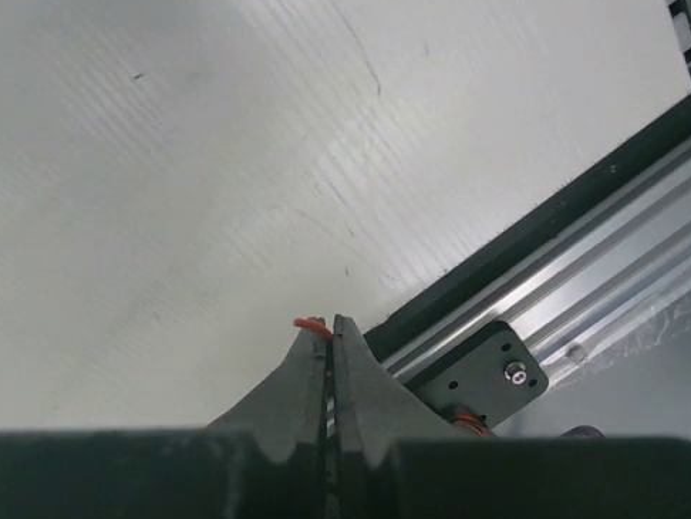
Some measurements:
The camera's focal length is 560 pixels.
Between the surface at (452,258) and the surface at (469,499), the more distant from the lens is the surface at (452,258).
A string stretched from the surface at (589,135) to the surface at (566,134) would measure 14 mm.
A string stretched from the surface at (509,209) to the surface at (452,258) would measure 41 mm.
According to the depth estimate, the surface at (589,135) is 297 mm from the camera.
